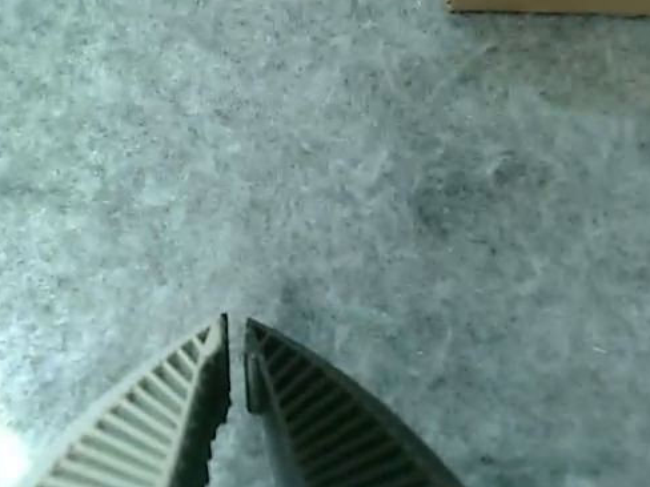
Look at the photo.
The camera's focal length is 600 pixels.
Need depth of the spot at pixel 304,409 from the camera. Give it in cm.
around 10.4 cm
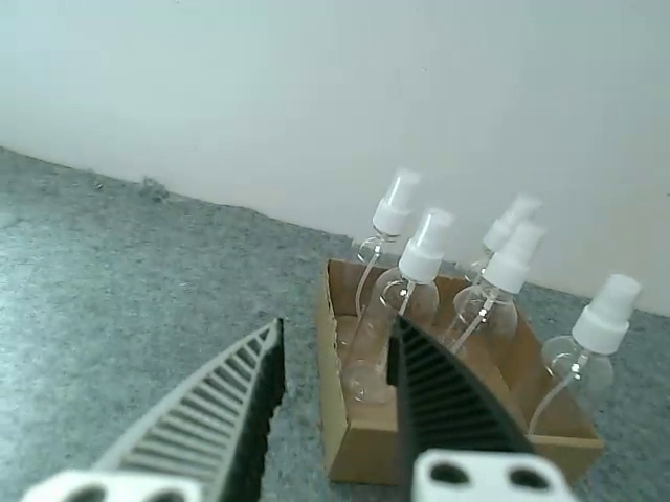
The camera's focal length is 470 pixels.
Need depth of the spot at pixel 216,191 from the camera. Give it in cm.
around 51.2 cm
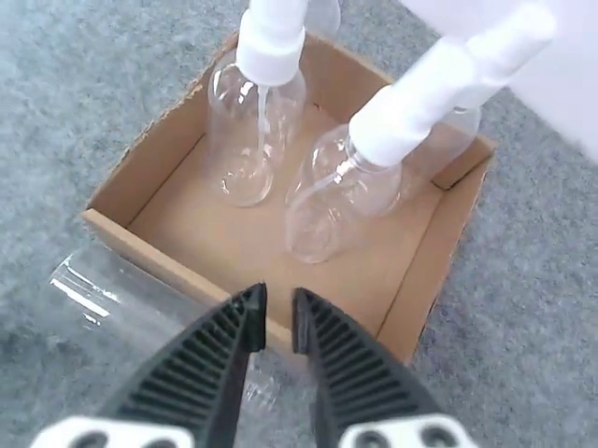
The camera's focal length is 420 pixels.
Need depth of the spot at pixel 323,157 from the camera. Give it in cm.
around 17.7 cm
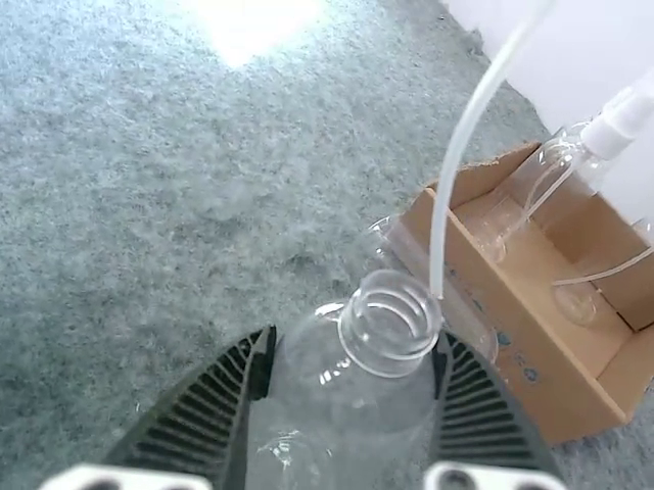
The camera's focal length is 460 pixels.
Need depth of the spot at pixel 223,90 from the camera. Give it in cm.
around 32.5 cm
